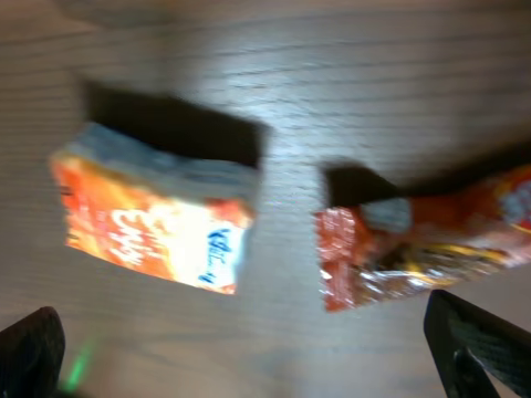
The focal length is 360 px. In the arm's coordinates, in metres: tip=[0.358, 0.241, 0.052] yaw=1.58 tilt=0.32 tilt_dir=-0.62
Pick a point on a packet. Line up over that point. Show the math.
Packet: at (160, 205)
Going straight down, the gripper lands at: (264, 191)
Gap right in the picture ~ -0.030 m
Gap up in the picture ~ 0.012 m (measured in the arm's xy plane; from this camera angle, the point appears below the landing spot)
Picture right, in the arm's axes = (cos(yaw), sin(yaw)) = (cos(1.58), sin(1.58)) = (-0.009, 1.000)
Picture up, in the arm's axes = (-sin(yaw), cos(yaw)) = (-1.000, -0.009)
Move = gap right * picture right + gap up * picture up = -0.030 * (-0.009, 1.000) + 0.012 * (-1.000, -0.009) = (-0.012, -0.030) m
New position = tip + move = (0.358, 0.241) + (-0.012, -0.030) = (0.346, 0.211) m
Distance to move = sqrt((-0.012)**2 + (-0.030)**2) = 0.032 m
Lined up to begin with (within 0.02 m)? 0.032 >= 0.02, so no
